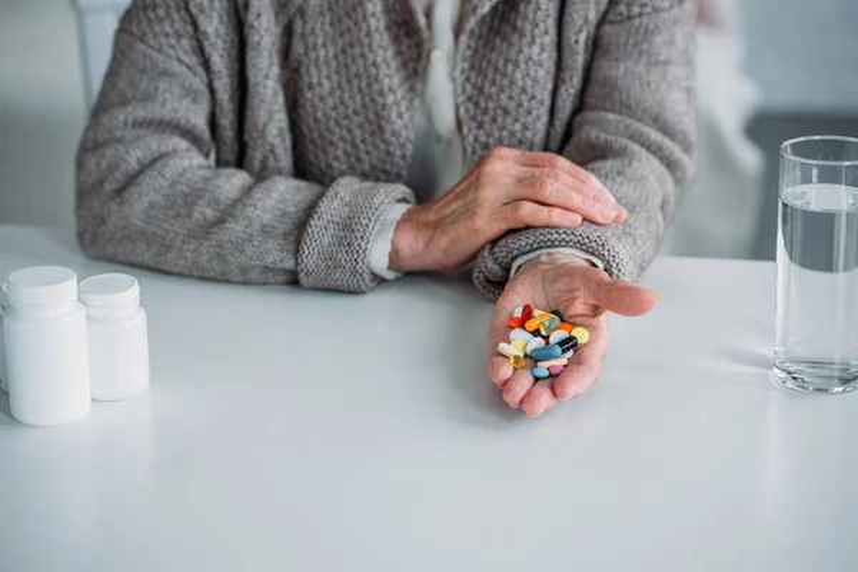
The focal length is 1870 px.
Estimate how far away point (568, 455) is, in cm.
125.6
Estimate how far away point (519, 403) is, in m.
1.303
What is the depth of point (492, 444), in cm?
127.0
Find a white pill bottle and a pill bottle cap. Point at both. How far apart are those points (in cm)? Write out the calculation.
White pill bottle: at (116, 336), depth ≈ 129.5 cm
Pill bottle cap: at (110, 295), depth ≈ 128.0 cm
Offset across the image ≈ 2.9 cm
Depth offset = 129.5 − 128.0 = 1.5 cm
Distance = √(offset across the image² + depth offset²) = √(2.9² + 1.5²) = 3.3 cm
